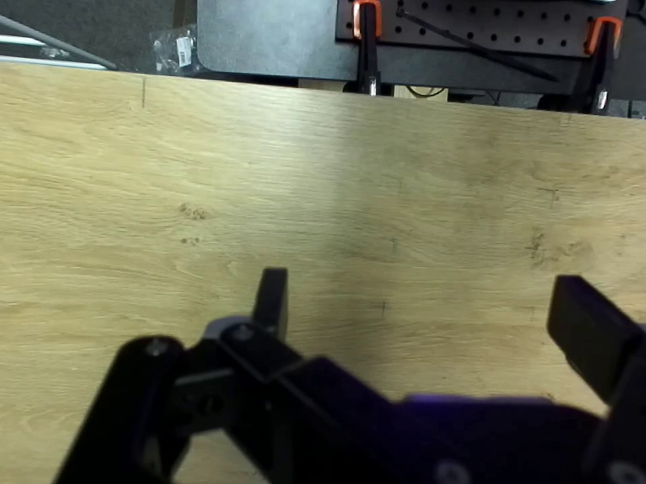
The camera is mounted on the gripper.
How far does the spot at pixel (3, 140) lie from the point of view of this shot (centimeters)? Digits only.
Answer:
41.4
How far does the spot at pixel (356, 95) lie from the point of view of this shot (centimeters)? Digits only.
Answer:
43.7
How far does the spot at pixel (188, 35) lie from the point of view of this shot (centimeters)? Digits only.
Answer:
49.8
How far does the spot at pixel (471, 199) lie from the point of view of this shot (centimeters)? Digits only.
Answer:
46.8
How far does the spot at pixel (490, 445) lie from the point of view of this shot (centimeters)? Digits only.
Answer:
8.3
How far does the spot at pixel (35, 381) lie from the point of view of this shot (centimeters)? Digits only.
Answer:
46.0
